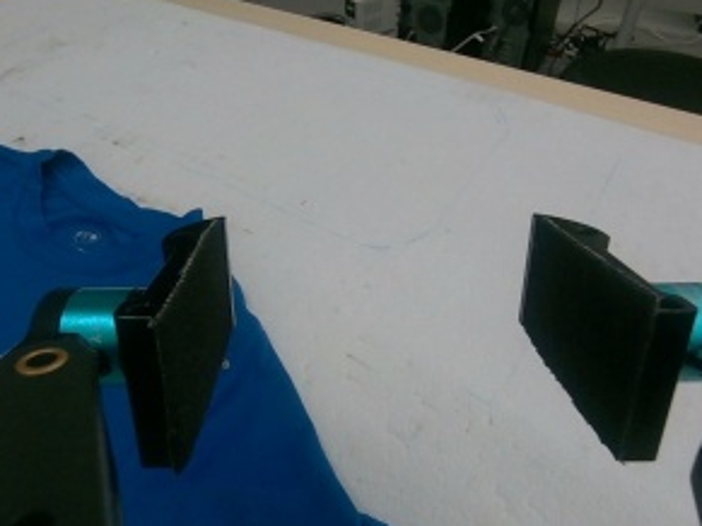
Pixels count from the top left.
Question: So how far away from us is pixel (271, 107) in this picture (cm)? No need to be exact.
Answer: 39 cm.

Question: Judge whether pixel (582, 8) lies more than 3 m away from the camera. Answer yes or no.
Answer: No.

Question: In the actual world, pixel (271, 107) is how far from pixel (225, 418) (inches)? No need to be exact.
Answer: 10 in.

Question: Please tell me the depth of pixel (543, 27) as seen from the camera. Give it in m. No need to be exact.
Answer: 1.68 m.

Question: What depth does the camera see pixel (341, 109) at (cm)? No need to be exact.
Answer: 39 cm.

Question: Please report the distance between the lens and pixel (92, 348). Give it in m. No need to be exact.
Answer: 0.07 m.

